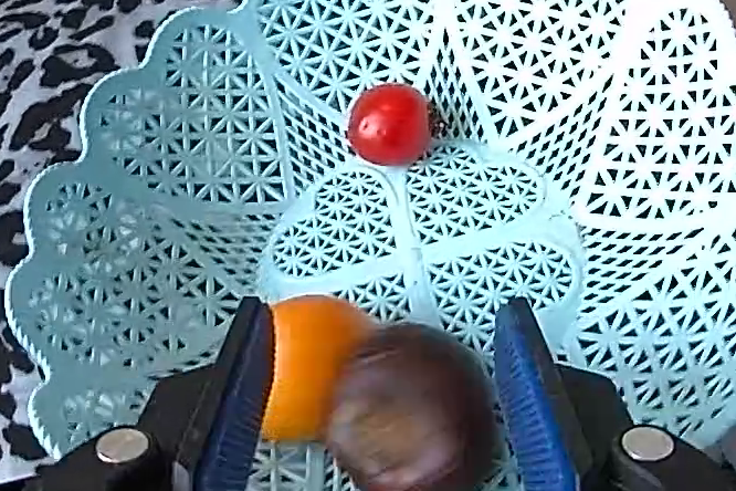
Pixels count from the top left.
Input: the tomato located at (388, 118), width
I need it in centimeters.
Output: About 2.8 cm.
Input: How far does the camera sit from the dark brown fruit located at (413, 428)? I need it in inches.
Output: About 5.1 in.
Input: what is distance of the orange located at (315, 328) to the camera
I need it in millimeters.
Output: About 160 mm.
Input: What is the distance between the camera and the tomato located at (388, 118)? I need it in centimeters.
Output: About 22.6 cm.
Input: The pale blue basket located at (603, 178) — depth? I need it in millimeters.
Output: About 209 mm.
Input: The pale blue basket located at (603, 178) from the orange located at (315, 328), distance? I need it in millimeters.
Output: About 105 mm.
